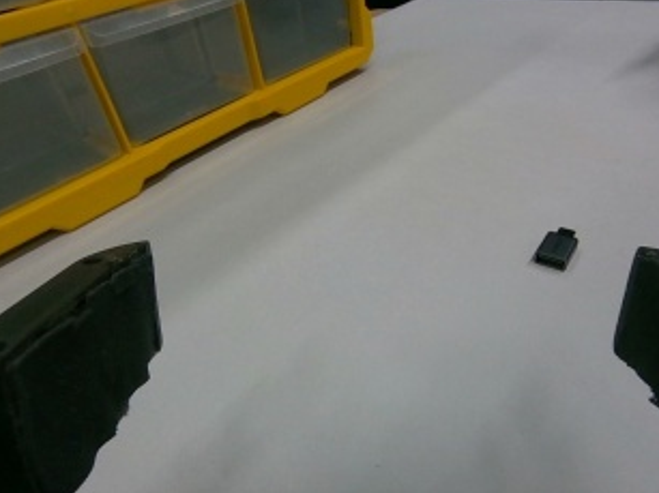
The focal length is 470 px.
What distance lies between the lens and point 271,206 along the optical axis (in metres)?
0.28

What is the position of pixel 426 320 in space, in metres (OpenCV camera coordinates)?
(0.041, 0.031, 0.197)

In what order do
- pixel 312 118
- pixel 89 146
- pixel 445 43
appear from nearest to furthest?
pixel 89 146 < pixel 312 118 < pixel 445 43

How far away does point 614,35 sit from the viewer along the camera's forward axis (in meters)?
0.44

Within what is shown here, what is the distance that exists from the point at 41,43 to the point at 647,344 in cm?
30.4

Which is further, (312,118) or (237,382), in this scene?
(312,118)

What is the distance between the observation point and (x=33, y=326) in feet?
0.20

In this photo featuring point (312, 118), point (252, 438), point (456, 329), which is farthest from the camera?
point (312, 118)

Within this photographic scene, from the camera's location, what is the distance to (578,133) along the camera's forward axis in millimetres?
303

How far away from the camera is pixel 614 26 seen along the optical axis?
1.500ft

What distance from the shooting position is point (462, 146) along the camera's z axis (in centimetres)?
31.1

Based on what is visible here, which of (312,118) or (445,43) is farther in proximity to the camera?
(445,43)

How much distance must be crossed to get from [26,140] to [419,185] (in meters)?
0.23

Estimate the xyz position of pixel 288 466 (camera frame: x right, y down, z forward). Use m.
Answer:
(-0.014, 0.074, 0.156)

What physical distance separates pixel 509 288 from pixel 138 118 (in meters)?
0.26

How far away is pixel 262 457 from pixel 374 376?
5.0 cm

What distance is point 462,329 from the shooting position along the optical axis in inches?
7.51

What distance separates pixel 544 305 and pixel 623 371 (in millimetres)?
39

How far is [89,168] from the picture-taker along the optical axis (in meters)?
0.30

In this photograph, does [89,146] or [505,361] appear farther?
[89,146]

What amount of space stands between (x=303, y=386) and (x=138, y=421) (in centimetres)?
6.4

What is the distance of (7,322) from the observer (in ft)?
0.21

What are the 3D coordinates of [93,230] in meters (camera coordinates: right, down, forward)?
(-0.146, -0.010, 0.293)
